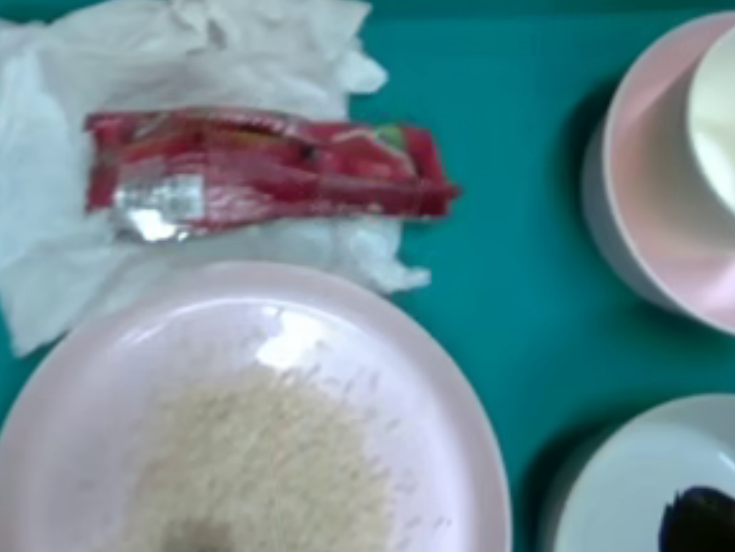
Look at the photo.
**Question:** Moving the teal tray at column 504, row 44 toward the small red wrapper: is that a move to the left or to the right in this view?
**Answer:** Left

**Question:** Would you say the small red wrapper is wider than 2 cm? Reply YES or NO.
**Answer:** YES

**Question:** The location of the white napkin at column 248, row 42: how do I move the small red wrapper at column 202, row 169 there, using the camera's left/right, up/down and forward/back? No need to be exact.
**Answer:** Right 2 cm; up 5 cm; forward 2 cm

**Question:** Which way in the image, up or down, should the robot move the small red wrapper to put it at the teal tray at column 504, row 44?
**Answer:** Up

